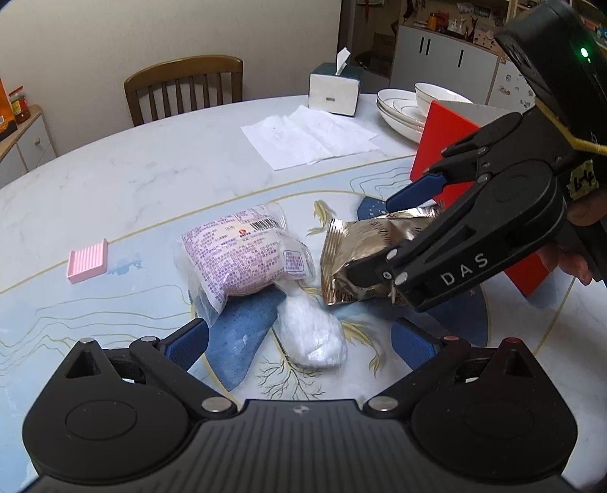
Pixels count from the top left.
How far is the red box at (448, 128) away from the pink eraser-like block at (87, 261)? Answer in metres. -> Around 0.380 m
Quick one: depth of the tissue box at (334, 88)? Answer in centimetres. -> Around 42.6 cm
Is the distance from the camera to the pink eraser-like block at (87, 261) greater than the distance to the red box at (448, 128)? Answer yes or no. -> No
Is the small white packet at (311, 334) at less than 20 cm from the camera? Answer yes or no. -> Yes
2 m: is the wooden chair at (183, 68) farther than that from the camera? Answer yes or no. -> No
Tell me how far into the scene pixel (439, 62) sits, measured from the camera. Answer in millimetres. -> Around 1649 mm
